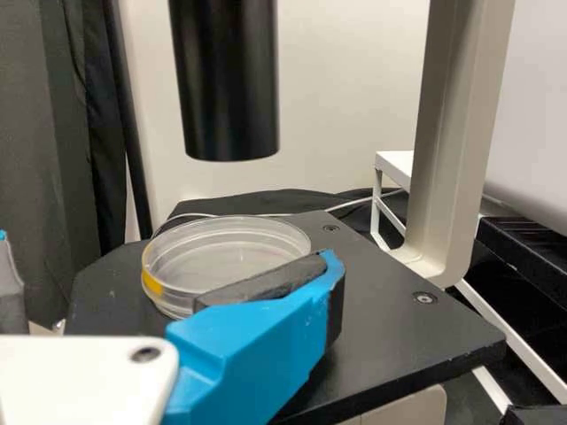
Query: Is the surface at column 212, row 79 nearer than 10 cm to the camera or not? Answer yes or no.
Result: No
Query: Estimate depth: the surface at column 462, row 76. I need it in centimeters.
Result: 23.1 cm
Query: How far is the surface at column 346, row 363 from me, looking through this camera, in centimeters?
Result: 17.4 cm
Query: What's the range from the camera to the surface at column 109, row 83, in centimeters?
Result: 106.4 cm
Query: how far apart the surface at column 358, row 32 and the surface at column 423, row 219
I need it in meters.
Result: 0.973 m
